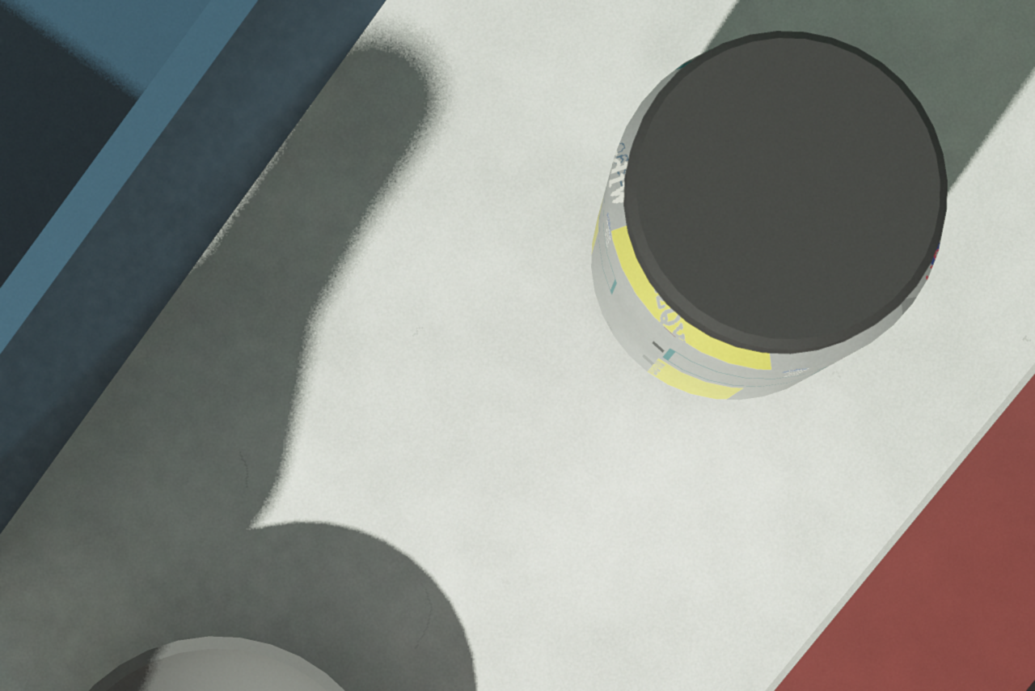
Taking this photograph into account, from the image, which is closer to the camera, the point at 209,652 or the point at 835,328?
the point at 835,328

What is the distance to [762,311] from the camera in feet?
1.52

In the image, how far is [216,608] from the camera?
585 mm

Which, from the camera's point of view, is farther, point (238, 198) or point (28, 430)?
point (238, 198)

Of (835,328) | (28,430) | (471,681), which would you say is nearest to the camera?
(835,328)

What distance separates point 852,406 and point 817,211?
134mm

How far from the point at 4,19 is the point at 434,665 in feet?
0.67

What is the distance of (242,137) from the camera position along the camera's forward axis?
54.8 cm

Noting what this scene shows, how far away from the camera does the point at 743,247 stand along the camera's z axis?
1.528ft

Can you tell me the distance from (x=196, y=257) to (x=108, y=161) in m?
0.12

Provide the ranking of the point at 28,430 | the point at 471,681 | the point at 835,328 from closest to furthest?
the point at 835,328 < the point at 28,430 < the point at 471,681

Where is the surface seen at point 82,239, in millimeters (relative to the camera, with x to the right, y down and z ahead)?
(-92, -22, 472)

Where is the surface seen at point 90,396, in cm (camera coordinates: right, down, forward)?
(-11.0, 1.3, 57.9)

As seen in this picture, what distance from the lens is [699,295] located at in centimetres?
46.5

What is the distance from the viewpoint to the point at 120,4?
0.60 metres

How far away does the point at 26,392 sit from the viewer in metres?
0.51

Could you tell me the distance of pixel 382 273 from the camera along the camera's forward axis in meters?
0.59

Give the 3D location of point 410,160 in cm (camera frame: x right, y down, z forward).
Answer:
(-2.8, -4.9, 59.5)

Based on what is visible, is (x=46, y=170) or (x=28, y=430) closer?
(x=28, y=430)

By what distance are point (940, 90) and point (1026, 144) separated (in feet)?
0.09

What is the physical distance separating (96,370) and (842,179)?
0.667ft

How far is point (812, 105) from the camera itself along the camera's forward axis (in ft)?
1.54

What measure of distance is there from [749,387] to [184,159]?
145 millimetres
